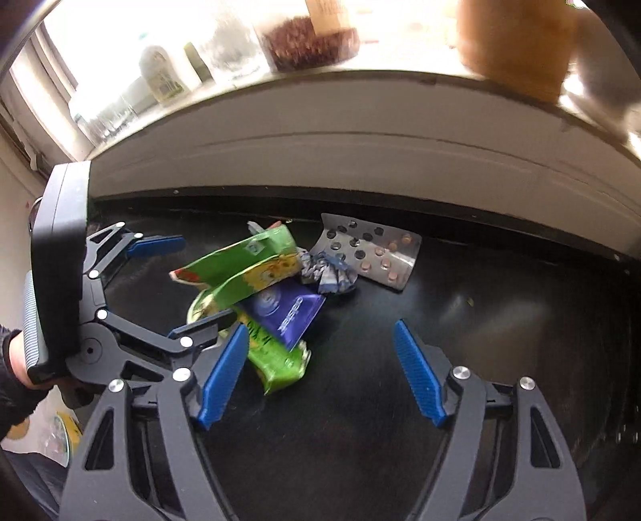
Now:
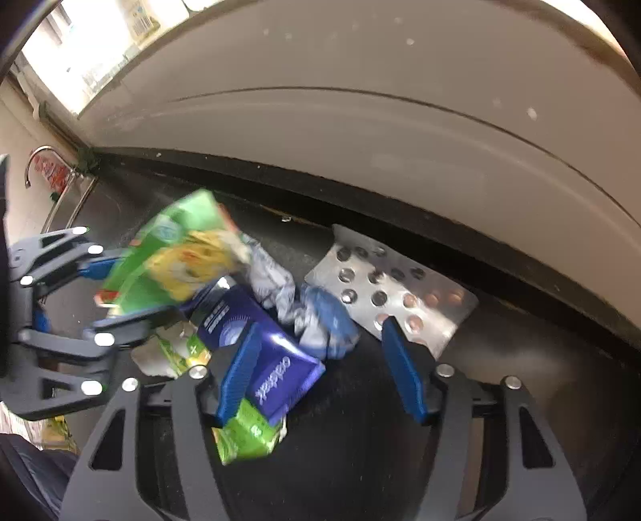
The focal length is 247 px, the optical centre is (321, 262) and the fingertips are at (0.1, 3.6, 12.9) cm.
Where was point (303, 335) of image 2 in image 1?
[321, 279]
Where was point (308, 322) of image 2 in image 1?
[323, 271]
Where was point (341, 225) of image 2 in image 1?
[326, 213]
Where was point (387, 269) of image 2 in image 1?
[360, 235]
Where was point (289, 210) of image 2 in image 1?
[289, 214]
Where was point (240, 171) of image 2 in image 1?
[253, 192]
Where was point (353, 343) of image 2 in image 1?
[353, 281]
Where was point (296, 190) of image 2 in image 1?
[294, 197]
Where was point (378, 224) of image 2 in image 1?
[349, 206]
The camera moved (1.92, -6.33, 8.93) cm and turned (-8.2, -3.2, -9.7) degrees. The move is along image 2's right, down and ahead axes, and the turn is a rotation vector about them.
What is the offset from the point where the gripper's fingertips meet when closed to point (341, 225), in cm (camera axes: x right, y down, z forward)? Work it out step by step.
Match in image 1: (326, 213)
Lens distortion: small
Without the rotation = (326, 213) rotated by (8.2, 3.2, 9.7) degrees = (352, 178)
Shift in y = 178 - 225 = -47 px
Pixels from centre = 178 - 262 = -84 px
Depth = (focal length * move down - pixels from centre * move ahead) / shift = (247 * (-6.33) - (-84) * 8.93) / (-47) = (-1563.51 - (-750.12)) / (-47) = -813.39 / (-47) = 17.3 cm
Right of the camera = (x - centre x) * depth / focal length = (341 - 321) * 17.3 / 247 = 1.4 cm
Down from the camera = (y - centre y) * depth / focal length = (225 - 262) * 17.3 / 247 = -2.6 cm
From the fingertips = (right, down, depth) - fingertips = (1.4, -2.6, 17.3) - (0.1, 3.6, 12.9) = (1.3, -6.2, 4.4) cm
If I closed now, would that point be between the fingertips? no
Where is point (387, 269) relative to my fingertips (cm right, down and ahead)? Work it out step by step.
Match in image 1: (360, 235)
Lens distortion: small
Without the rotation = (360, 235) rotated by (8.2, 3.2, 9.7) degrees = (383, 207)
Shift in y = 207 - 269 = -62 px
Pixels from centre = 207 - 262 = -55 px
Depth = (focal length * move down - pixels from centre * move ahead) / shift = (247 * (-6.33) - (-55) * 8.93) / (-62) = (-1563.51 - (-491.15)) / (-62) = -1072.36 / (-62) = 17.3 cm
Right of the camera = (x - centre x) * depth / focal length = (387 - 321) * 17.3 / 247 = 4.6 cm
Down from the camera = (y - centre y) * depth / focal length = (269 - 262) * 17.3 / 247 = 0.5 cm
From the fingertips = (right, down, depth) - fingertips = (4.6, 0.5, 17.3) - (0.1, 3.6, 12.9) = (4.5, -3.1, 4.4) cm
If I closed now, would that point be between the fingertips? no
